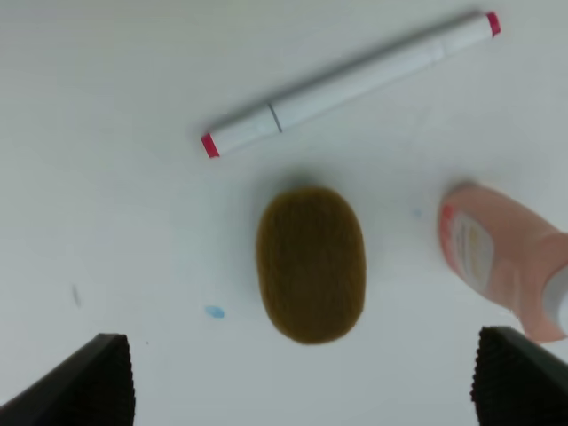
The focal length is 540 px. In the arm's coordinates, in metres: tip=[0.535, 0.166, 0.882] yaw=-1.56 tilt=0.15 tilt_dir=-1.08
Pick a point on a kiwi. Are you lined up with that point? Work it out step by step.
Kiwi: pixel (311, 264)
Where the gripper would land: (251, 175)
Error right in the image ≈ 0.024 m
Error up in the image ≈ -0.032 m
Image right, in the arm's axes = (cos(yaw), sin(yaw)) = (cos(-1.56), sin(-1.56)) = (0.011, -1.000)
Image up, in the arm's axes = (-sin(yaw), cos(yaw)) = (1.000, 0.011)
Move = error right × image right + error up × image up = 0.024 × (0.011, -1.000) + (-0.032) × (1.000, 0.011) = (-0.032, -0.024) m
New position = tip + move = (0.535, 0.166) + (-0.032, -0.024) = (0.503, 0.142) m
Distance to move = √((-0.032)² + (-0.024)²) = 0.040 m
Lined up (within 0.02 m)? 0.040 ≥ 0.02, so no
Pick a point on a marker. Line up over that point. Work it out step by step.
Marker: pixel (346, 82)
Where the gripper would land: (251, 175)
Error right in the image ≈ 0.046 m
Error up in the image ≈ 0.046 m
Image right, in the arm's axes = (cos(yaw), sin(yaw)) = (cos(-1.56), sin(-1.56)) = (0.011, -1.000)
Image up, in the arm's axes = (-sin(yaw), cos(yaw)) = (1.000, 0.011)
Move = error right × image right + error up × image up = 0.046 × (0.011, -1.000) + 0.046 × (1.000, 0.011) = (0.047, -0.045) m
New position = tip + move = (0.535, 0.166) + (0.047, -0.045) = (0.582, 0.121) m
Distance to move = √(0.047² + (-0.045)²) = 0.065 m
Lined up already (within 0.02 m)? 0.065 ≥ 0.02, so no
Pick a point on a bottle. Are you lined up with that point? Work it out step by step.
Bottle: pixel (501, 266)
Where the gripper would land: (251, 175)
Error right in the image ≈ 0.101 m
Error up in the image ≈ -0.027 m
Image right, in the arm's axes = (cos(yaw), sin(yaw)) = (cos(-1.56), sin(-1.56)) = (0.011, -1.000)
Image up, in the arm's axes = (-sin(yaw), cos(yaw)) = (1.000, 0.011)
Move = error right × image right + error up × image up = 0.101 × (0.011, -1.000) + (-0.027) × (1.000, 0.011) = (-0.026, -0.101) m
New position = tip + move = (0.535, 0.166) + (-0.026, -0.101) = (0.509, 0.065) m
Distance to move = √((-0.026)² + (-0.101)²) = 0.104 m
Lined up (within 0.02 m)? 0.104 ≥ 0.02, so no
